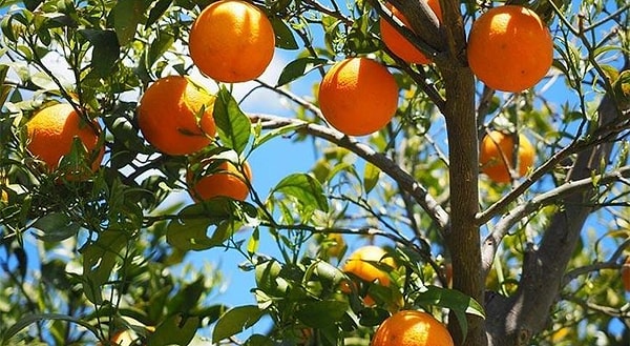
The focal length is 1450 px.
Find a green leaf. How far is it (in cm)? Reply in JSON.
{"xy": [101, 262], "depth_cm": 134.0}
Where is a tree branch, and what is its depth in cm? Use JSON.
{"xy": [366, 156], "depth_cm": 149.8}
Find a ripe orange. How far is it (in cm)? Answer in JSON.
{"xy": [509, 48], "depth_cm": 118.6}
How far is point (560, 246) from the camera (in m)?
1.571
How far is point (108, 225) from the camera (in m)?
1.307
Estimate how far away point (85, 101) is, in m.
1.335
